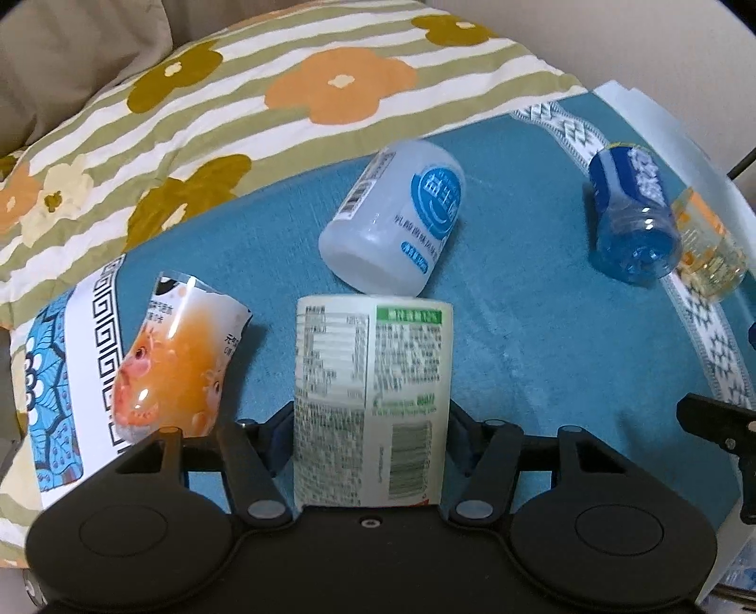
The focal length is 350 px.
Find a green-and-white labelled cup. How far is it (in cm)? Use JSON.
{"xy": [373, 397], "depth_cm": 10.8}
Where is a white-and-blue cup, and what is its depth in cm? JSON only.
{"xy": [397, 221], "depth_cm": 15.0}
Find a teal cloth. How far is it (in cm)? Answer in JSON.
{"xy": [519, 330], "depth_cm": 19.1}
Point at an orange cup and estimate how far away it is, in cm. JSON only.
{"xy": [174, 363], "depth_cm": 13.8}
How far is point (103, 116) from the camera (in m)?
0.539
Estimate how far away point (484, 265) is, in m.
0.205
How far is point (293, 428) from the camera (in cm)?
12.5
